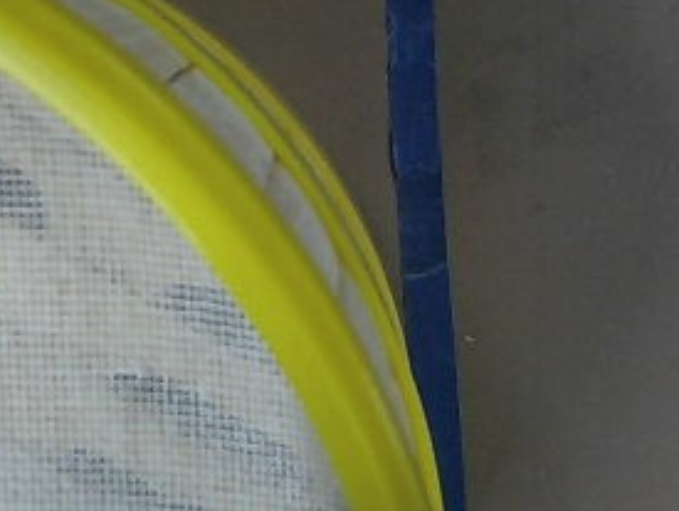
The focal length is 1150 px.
distance from camera to pixel [166, 3]? No need to be exact.
About 24 centimeters from the camera.
Which is the closer of the two, pixel [334, 386] or pixel [532, 297]?
Going with pixel [334, 386].
If you measured from the camera, how much farther would pixel [40, 193] be than pixel [122, 151]? No need to be exact.
That's about 5 centimeters.
